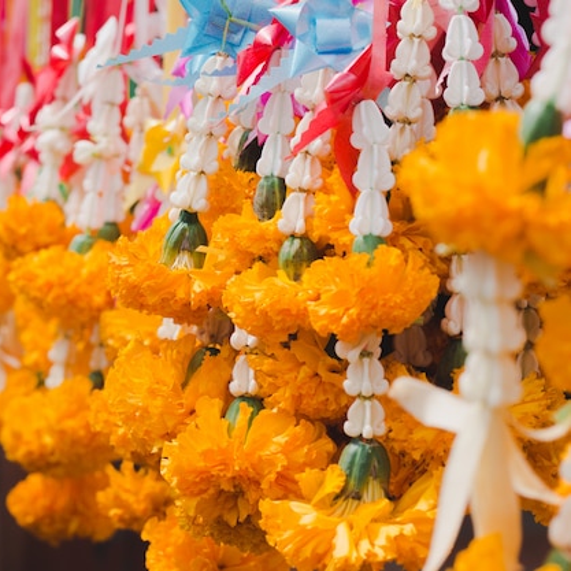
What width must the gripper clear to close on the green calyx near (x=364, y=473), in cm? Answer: About 1.8 centimeters.
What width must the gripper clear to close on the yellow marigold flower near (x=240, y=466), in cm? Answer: About 5.8 centimeters.
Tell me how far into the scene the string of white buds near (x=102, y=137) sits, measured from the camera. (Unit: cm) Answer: About 90.4 centimeters.
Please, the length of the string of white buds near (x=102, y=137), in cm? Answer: About 9.7 centimeters.
